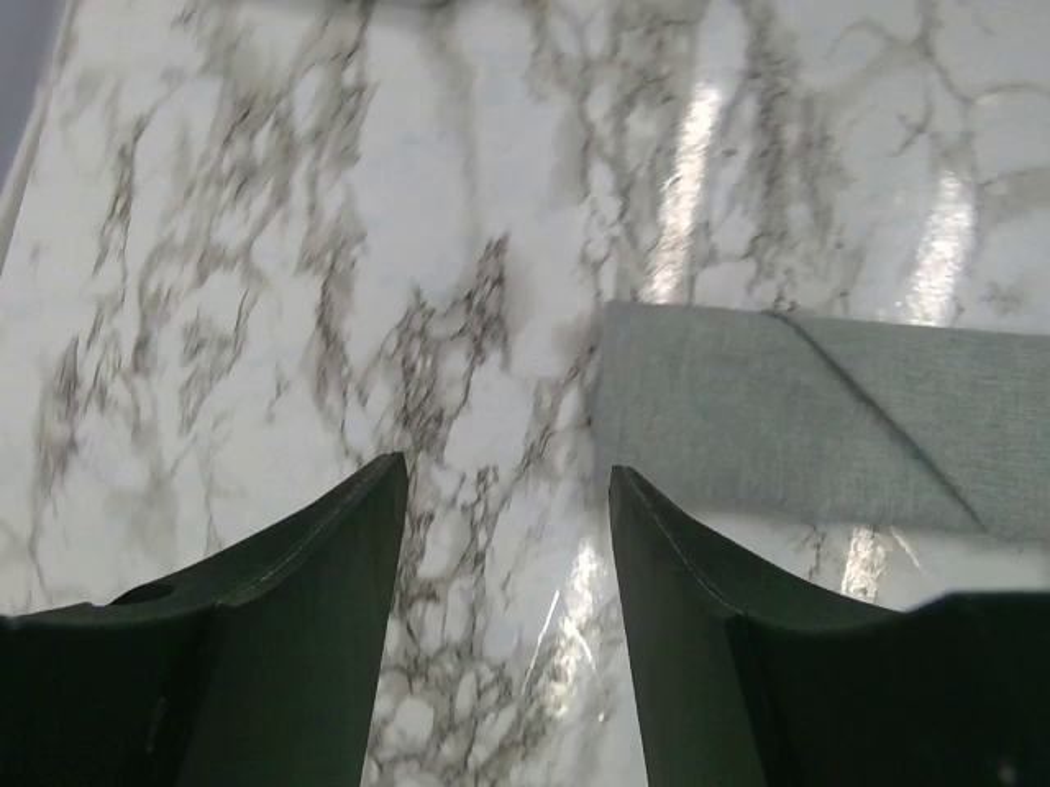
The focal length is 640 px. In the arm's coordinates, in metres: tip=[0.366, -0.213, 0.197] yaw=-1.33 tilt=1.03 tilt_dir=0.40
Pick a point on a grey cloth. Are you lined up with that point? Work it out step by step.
Grey cloth: at (814, 418)
Going straight down, the gripper lands at: (608, 483)
Error right in the picture: about 0.094 m
Error up in the picture: about 0.027 m
Picture right, in the arm's axes = (cos(yaw), sin(yaw)) = (cos(-1.33), sin(-1.33)) = (0.238, -0.971)
Picture up, in the arm's axes = (-sin(yaw), cos(yaw)) = (0.971, 0.238)
Move = error right * picture right + error up * picture up = 0.094 * (0.238, -0.971) + 0.027 * (0.971, 0.238) = (0.049, -0.085) m
Goal = tip + move = (0.366, -0.213) + (0.049, -0.085) = (0.415, -0.298) m
Distance to move = sqrt(0.049^2 + (-0.085)^2) = 0.098 m
Lined up (within 0.02 m)? 0.098 >= 0.02, so no
